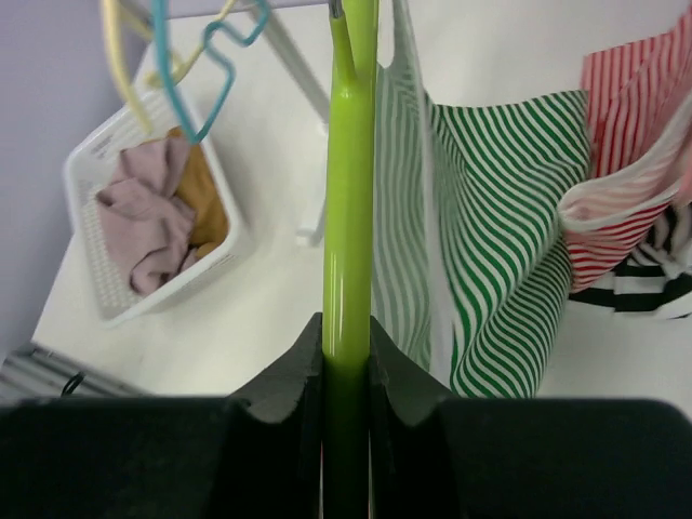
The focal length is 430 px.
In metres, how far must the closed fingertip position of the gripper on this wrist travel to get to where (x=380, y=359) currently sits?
0.053

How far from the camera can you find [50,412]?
0.109 ft

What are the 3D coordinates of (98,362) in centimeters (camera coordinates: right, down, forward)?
(-42.1, 16.5, 70.2)

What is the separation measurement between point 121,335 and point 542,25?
0.790 metres

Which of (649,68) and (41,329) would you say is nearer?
(649,68)

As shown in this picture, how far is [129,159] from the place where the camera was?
62.4cm

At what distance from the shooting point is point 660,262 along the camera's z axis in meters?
0.425

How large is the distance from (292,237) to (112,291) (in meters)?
0.281

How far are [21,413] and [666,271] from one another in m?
0.517

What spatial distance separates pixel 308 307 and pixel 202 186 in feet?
0.791

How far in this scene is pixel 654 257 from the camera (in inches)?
16.78

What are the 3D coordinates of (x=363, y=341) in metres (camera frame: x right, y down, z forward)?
(0.003, 0.019, 0.105)

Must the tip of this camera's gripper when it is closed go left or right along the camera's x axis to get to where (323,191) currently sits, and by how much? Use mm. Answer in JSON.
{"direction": "left", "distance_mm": 36}

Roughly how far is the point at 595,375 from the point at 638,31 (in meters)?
0.423

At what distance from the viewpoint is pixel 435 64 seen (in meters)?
0.614

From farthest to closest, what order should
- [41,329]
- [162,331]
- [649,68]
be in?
[41,329] > [162,331] > [649,68]

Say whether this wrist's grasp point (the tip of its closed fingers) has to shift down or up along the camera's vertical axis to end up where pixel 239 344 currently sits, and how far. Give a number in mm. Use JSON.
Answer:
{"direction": "down", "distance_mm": 96}

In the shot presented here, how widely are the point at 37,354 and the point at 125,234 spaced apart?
0.364 metres

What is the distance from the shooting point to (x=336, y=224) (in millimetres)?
108

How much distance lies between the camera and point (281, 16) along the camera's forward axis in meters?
0.759

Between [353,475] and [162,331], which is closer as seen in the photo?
[353,475]

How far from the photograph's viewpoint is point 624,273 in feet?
1.437

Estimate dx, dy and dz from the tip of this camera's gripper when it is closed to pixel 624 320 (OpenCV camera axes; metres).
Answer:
(0.291, 0.040, 0.293)

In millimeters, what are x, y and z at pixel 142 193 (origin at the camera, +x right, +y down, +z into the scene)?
(-302, -103, 611)

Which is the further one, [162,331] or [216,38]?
[216,38]

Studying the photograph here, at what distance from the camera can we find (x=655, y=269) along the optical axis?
1.404ft

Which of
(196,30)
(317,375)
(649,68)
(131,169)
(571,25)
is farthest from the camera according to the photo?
(196,30)
